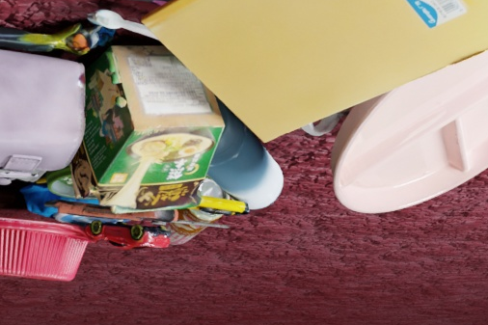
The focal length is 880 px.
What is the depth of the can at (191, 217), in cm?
110.3
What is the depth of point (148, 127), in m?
0.663
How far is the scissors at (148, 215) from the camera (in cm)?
94.9
